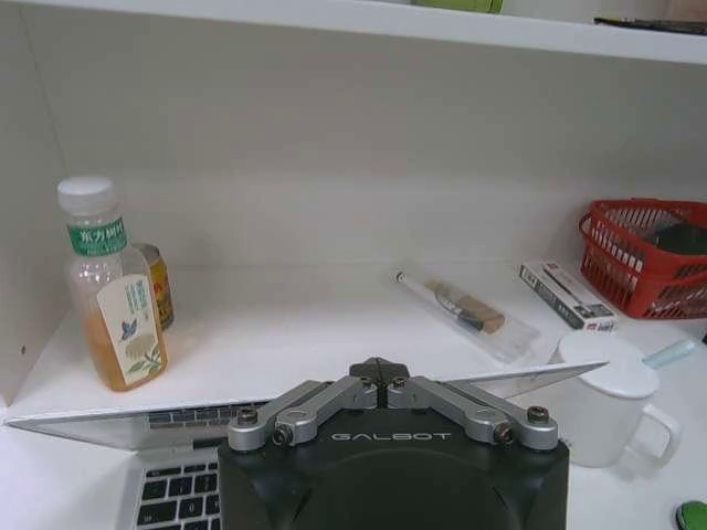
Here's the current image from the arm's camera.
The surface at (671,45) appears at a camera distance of 31.8 cm.
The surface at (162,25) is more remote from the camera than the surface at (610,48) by 14.3 cm.
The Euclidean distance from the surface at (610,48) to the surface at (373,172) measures 31.9 cm.
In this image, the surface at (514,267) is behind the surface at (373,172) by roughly 10.1 cm.
